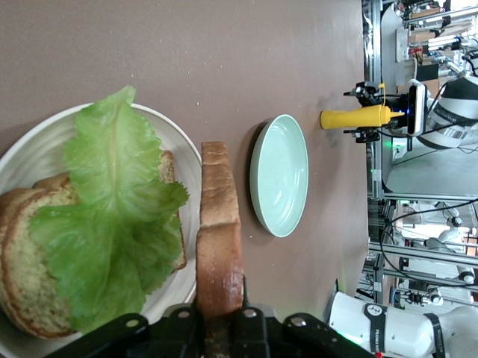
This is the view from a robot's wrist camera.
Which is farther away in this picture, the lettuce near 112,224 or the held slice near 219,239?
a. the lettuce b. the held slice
a
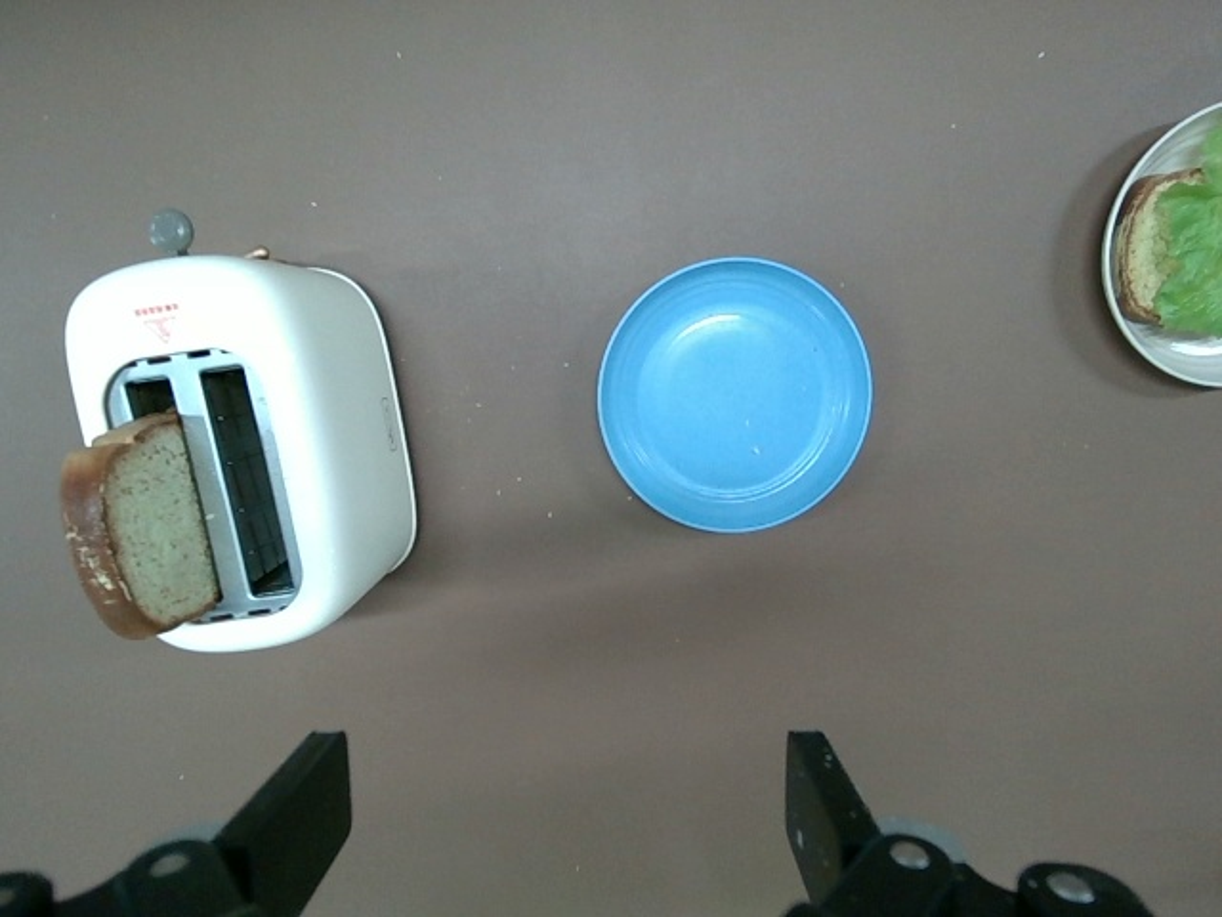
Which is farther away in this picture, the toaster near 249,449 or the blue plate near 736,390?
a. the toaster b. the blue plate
b
